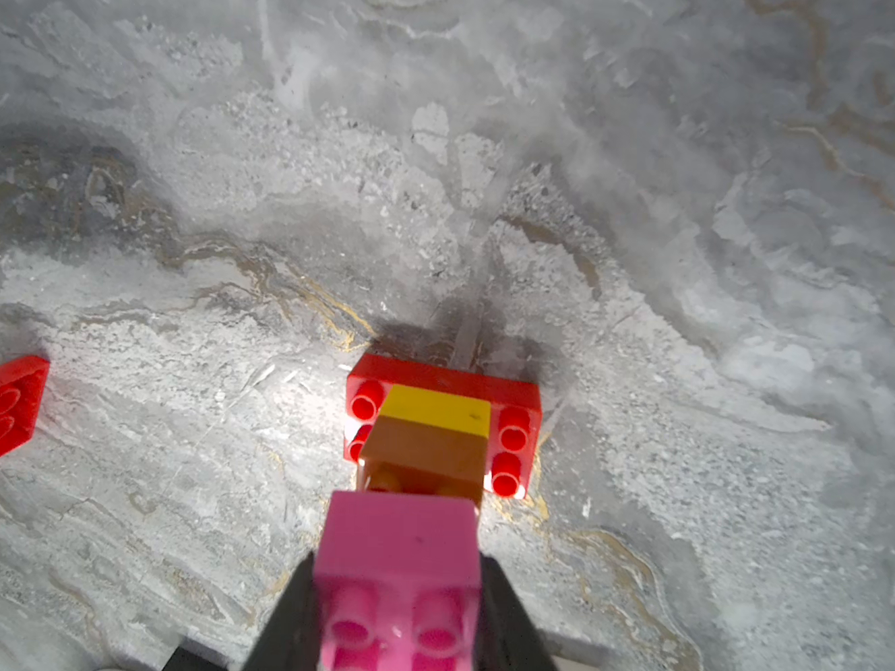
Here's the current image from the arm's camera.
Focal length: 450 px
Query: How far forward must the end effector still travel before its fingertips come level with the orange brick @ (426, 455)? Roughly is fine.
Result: 3 cm.
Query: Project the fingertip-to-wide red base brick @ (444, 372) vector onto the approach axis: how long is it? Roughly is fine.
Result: 7 cm.
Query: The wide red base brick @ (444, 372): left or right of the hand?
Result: Right.
